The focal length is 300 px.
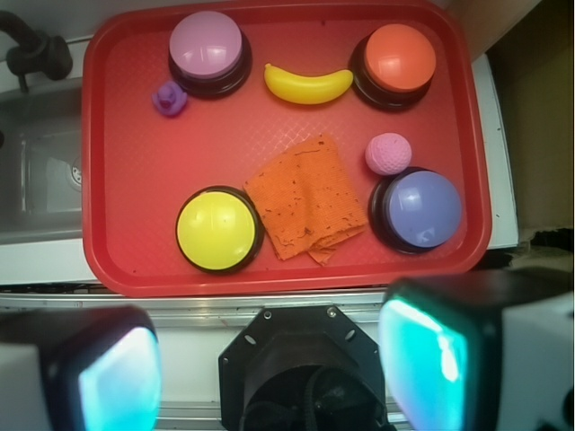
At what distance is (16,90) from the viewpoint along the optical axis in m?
0.312

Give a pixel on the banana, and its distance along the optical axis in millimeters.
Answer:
[308,83], 285 millimeters

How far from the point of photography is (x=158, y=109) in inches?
11.94

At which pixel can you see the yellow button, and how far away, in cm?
(216, 230), 26.5 cm

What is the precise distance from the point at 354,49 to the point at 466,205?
0.661 ft

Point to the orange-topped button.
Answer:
[395, 62]

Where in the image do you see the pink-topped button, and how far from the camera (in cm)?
(207, 49), 28.6 cm

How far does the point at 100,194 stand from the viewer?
0.298 metres

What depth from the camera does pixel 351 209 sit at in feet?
0.899

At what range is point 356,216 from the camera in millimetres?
273

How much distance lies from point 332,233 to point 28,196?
324 millimetres

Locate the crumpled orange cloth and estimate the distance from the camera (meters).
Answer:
[306, 198], 0.283 meters

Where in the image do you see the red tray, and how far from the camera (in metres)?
(108, 268), 0.290 metres

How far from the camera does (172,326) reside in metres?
0.291

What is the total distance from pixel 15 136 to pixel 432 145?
459mm

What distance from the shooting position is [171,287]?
0.946ft

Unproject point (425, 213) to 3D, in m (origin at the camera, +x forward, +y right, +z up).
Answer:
(0.268, 0.140, 0.006)

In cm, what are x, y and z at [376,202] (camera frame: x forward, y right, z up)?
(28.9, 10.2, 1.7)

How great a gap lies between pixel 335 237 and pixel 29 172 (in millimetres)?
333

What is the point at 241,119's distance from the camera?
0.308 meters
